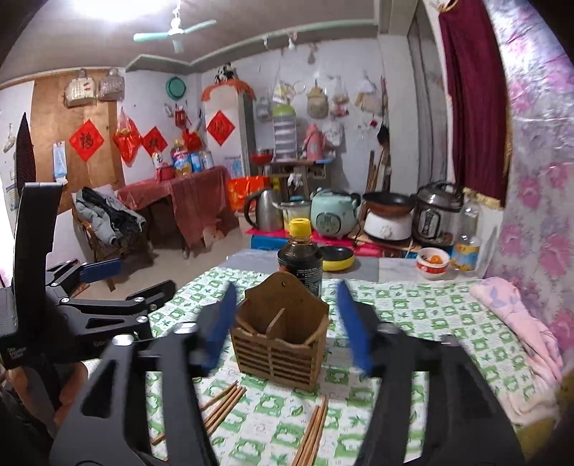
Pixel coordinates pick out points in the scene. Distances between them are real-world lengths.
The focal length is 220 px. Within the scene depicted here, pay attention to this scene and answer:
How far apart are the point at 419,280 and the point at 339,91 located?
2.24 meters

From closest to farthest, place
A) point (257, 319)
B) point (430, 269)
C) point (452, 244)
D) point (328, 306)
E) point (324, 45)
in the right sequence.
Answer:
point (328, 306), point (257, 319), point (430, 269), point (452, 244), point (324, 45)

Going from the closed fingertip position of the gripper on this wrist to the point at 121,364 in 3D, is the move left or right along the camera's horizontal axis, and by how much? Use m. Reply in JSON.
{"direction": "left", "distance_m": 0.063}

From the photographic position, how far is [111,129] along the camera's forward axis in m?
1.63

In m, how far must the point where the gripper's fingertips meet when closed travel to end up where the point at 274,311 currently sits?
0.24

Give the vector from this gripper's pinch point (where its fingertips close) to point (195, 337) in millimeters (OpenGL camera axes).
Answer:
(-40, -9, 49)

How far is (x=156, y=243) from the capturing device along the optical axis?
7.667 feet

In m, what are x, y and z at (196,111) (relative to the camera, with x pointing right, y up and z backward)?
(-1.299, 1.689, -2.635)

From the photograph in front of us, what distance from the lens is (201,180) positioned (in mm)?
1871

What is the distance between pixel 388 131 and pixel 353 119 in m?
0.40

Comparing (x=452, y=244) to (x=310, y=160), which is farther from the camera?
(x=310, y=160)

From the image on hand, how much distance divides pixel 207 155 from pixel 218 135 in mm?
553

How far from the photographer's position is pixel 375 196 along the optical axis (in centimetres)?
98.0

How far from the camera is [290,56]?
206.0 cm

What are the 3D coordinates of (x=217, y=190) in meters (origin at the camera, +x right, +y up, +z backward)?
(-0.702, 0.395, -2.132)

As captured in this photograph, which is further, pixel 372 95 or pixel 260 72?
pixel 260 72

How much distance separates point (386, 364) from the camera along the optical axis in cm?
6.7

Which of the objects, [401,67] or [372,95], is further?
[372,95]

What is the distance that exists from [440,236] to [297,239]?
0.77m

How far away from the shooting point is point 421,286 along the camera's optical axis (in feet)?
1.84

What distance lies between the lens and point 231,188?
2.21m

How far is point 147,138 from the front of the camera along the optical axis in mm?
2129

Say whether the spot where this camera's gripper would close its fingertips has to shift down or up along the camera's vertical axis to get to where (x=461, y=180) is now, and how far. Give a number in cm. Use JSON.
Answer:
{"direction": "up", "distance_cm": 27.6}

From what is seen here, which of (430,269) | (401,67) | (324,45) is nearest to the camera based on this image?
(430,269)

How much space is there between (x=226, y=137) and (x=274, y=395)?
2.59 m

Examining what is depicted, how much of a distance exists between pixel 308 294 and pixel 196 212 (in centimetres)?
178.9

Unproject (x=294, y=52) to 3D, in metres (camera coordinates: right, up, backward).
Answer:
(0.086, 2.117, -2.020)
